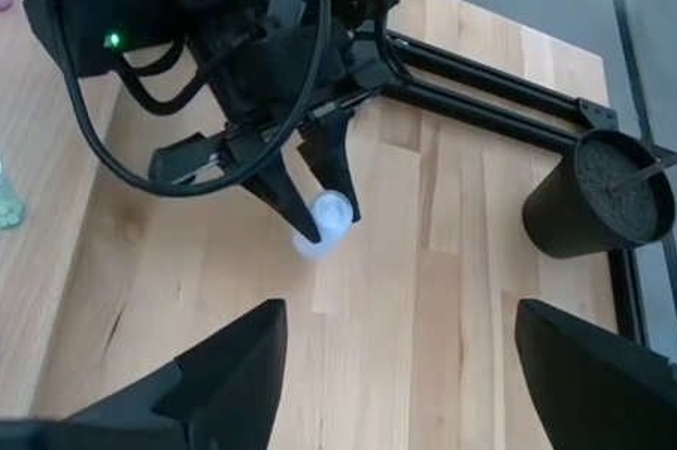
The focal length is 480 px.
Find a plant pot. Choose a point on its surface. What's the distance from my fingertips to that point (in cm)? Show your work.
Where the fingertips would meet: at (401, 326), depth ≈ 10.9 cm
Plant pot: at (570, 231), depth ≈ 46.7 cm
Ahead = object depth - fingertip depth = 46.7 - 10.9 = 35.8 cm
Right of the fingertips ≈ 20.1 cm
Down from the fingertips ≈ -3.2 cm
Distance = sqrt(ahead^2 + right^2 + down^2) = sqrt(35.8^2 + 20.1^2 + (-3.2)^2) = 41.2 cm
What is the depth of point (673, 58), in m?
2.540
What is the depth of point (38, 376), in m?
0.285
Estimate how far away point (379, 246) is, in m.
0.454
